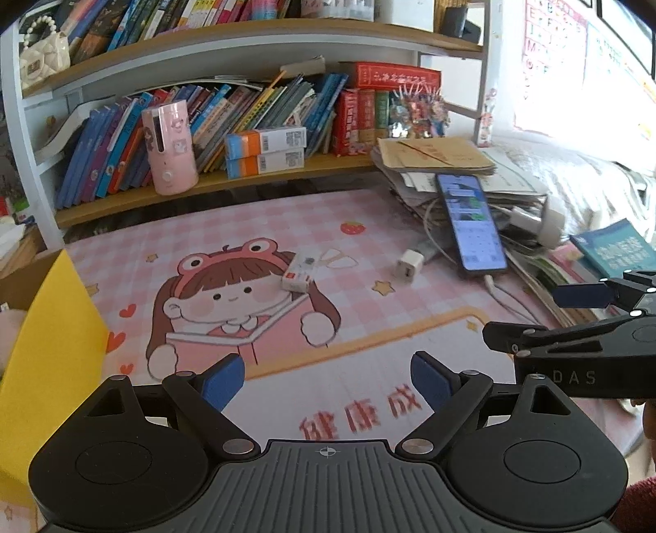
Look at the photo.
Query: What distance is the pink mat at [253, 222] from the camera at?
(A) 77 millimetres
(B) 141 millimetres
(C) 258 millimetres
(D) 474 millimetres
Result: D
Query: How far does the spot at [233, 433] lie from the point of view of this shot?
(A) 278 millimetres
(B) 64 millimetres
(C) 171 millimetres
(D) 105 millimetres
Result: B
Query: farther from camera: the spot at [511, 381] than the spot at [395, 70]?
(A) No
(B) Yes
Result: A
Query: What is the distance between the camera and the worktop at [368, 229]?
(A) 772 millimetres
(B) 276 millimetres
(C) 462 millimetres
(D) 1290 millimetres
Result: C
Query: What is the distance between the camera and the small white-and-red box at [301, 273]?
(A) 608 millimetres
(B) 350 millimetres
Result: B
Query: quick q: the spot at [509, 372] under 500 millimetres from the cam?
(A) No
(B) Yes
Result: B
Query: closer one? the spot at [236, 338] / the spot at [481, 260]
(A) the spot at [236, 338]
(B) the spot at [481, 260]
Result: A
